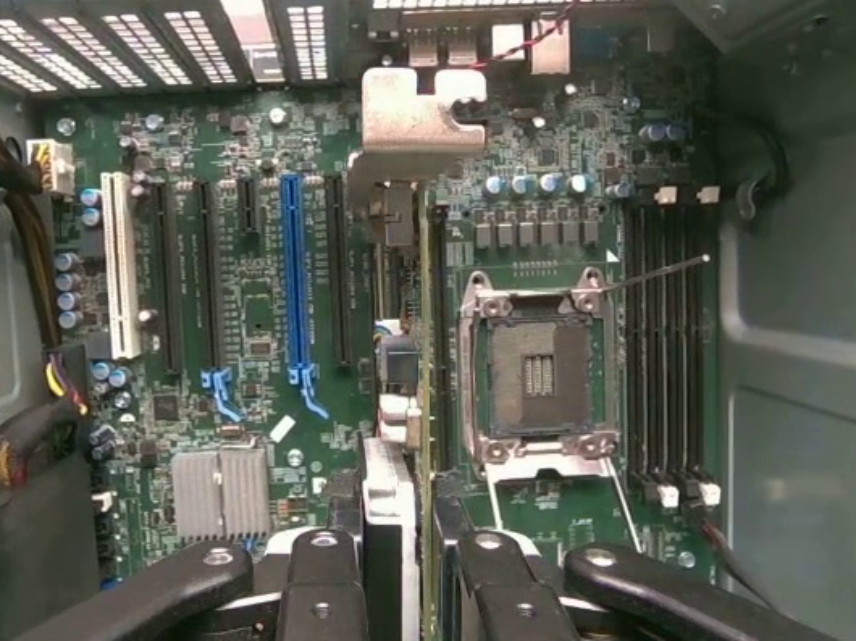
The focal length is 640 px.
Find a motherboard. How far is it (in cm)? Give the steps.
Pixel: (255, 336)
Opposite edges: (62, 322), (714, 303)
Size in the image = sqrt((714 - 62)^2 + (322 - 303)^2) = 652 px
Real size ≈ 31.5 cm
Depth = focal length * real size / size in the image = 640 * 31.5 / 652 = 30.9 cm
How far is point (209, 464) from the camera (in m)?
0.301
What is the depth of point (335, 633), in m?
0.078
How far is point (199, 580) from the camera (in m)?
0.093
